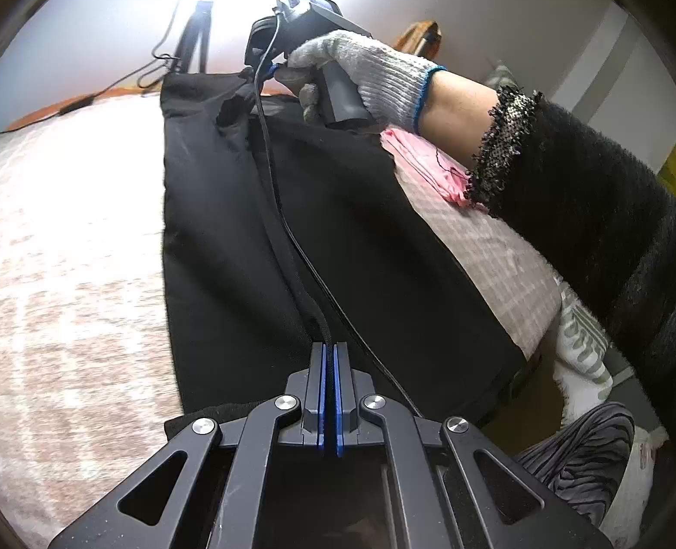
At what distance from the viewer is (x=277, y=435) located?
64 millimetres

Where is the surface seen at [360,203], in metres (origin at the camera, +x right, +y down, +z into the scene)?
(0.024, -0.073, 0.262)

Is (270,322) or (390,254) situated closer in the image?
(270,322)

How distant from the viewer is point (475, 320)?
0.748 ft

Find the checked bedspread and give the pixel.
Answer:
[66,253]

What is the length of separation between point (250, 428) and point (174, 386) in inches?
2.91

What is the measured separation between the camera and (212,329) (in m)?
0.131

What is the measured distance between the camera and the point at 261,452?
0.053m

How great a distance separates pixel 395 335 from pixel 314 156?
211mm

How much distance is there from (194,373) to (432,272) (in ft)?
0.700

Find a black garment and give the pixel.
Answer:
(231, 236)

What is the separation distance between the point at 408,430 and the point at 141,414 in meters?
0.121

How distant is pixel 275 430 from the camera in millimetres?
64

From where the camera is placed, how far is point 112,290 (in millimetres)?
114

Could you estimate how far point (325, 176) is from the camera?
10.41 inches

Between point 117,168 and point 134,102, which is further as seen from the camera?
point 134,102

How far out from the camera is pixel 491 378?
0.192m

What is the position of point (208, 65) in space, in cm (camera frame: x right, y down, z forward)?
(-23.2, -38.5, 32.7)

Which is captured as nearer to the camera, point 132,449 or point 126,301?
point 132,449
